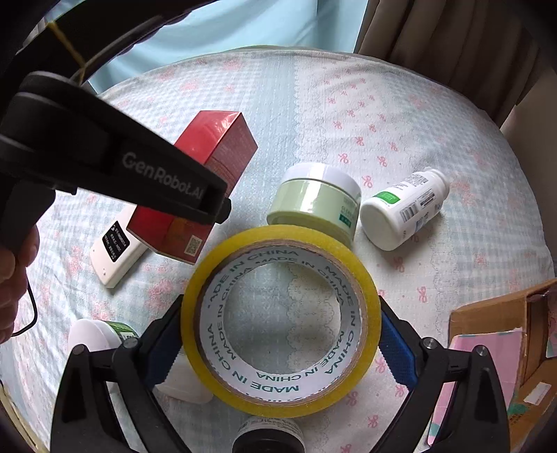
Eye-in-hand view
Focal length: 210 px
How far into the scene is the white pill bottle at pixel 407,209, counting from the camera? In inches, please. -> 6.0 in
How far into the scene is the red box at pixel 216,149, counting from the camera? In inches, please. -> 4.7 in
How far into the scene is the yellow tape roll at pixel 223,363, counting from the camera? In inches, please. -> 3.8 in
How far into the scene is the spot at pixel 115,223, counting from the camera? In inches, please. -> 7.2 in
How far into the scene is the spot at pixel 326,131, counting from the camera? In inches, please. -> 9.5 in
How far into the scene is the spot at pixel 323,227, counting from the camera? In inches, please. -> 5.5 in
